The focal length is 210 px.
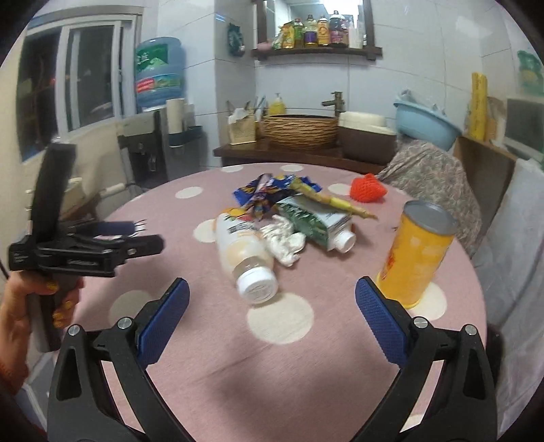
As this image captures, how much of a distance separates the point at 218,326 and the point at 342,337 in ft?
0.43

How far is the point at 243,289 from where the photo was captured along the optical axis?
197 mm

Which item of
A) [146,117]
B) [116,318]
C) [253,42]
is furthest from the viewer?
[253,42]

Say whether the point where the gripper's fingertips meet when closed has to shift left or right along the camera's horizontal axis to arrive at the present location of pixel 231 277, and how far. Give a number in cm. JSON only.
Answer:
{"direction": "left", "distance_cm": 4.7}

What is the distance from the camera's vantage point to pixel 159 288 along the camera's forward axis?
238 millimetres

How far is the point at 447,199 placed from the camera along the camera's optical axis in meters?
0.61

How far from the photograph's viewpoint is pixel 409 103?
0.61 m

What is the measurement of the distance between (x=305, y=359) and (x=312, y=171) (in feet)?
1.74

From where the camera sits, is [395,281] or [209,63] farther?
[209,63]

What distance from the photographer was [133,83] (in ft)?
2.69

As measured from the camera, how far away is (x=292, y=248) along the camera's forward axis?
0.28 m

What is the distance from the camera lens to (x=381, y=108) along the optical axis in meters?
0.94

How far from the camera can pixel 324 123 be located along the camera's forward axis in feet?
2.57

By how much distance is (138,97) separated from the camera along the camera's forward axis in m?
0.78

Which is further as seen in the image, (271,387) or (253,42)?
(253,42)

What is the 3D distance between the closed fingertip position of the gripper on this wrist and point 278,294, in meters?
0.12

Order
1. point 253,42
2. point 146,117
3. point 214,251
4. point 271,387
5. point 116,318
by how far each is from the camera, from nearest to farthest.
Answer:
point 271,387, point 116,318, point 214,251, point 146,117, point 253,42

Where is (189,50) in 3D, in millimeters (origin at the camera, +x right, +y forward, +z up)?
(-445, 781, 911)

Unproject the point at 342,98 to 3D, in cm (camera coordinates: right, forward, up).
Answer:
(39.8, 100.2, 69.1)

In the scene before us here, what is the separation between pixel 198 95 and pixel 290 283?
1.07 metres

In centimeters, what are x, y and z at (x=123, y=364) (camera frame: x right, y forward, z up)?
(-4.8, 4.2, -4.6)

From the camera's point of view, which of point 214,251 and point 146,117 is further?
point 146,117

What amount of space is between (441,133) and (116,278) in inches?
41.56

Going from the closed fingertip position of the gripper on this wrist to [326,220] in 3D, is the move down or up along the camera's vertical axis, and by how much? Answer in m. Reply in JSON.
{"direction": "up", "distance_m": 0.036}

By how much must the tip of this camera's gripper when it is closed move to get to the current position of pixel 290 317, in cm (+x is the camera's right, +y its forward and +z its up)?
(1.8, 8.0, -6.8)

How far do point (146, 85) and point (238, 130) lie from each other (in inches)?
21.88

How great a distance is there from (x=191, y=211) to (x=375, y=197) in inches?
15.53
